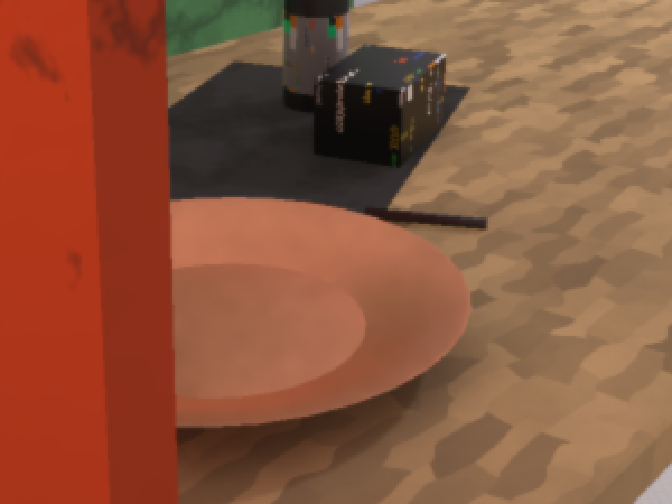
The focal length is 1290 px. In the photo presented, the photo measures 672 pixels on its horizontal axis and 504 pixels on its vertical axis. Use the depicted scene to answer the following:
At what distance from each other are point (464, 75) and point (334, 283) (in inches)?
17.35

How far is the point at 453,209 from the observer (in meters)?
0.839

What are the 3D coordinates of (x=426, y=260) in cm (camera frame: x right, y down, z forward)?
(5.1, 0.5, 71.9)

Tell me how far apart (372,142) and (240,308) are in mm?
242

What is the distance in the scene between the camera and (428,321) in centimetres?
66.3

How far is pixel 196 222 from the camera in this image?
77.4cm

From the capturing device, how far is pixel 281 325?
68.2 centimetres

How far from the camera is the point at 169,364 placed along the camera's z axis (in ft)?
0.972

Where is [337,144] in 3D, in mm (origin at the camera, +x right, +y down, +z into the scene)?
(1, -76, 916)

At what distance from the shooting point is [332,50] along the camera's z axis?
0.994 metres

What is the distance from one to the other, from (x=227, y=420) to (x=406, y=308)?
15.1 cm

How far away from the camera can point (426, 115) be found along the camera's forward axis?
3.101 feet

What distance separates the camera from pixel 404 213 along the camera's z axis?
815 millimetres

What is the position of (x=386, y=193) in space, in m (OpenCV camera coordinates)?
(0.034, -0.039, 0.861)

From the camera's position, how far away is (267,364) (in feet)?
2.121
